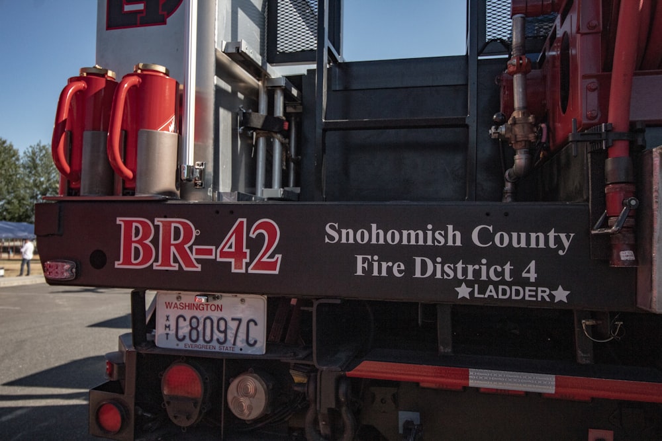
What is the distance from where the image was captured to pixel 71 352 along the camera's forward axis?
6.46 meters

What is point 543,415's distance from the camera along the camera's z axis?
205 cm

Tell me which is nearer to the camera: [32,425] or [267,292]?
[267,292]

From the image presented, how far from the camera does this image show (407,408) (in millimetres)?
2203

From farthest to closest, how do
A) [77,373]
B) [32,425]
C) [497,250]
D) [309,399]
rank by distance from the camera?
1. [77,373]
2. [32,425]
3. [309,399]
4. [497,250]

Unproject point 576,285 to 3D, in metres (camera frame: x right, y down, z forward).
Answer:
(0.90, 0.24, 1.79)

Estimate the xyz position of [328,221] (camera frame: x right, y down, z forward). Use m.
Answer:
(-0.01, 0.00, 2.03)

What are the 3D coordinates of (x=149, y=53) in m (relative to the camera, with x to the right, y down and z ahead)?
(-1.00, -0.92, 2.69)

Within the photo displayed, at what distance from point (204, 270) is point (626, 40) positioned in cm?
184

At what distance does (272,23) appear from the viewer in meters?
3.25

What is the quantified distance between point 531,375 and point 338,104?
1.88 m

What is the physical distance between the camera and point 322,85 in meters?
2.54

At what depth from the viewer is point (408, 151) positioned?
2.85 metres

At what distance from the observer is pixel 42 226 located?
234 cm

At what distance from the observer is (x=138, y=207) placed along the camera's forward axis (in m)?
2.26

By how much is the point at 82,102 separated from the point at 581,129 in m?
2.23

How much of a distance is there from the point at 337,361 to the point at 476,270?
76 centimetres

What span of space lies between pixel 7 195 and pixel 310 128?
2119 inches

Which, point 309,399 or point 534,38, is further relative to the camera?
point 534,38

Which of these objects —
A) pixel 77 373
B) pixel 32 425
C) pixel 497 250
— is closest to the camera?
pixel 497 250

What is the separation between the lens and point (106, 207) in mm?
2291

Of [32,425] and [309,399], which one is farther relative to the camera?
[32,425]

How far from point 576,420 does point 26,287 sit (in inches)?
705
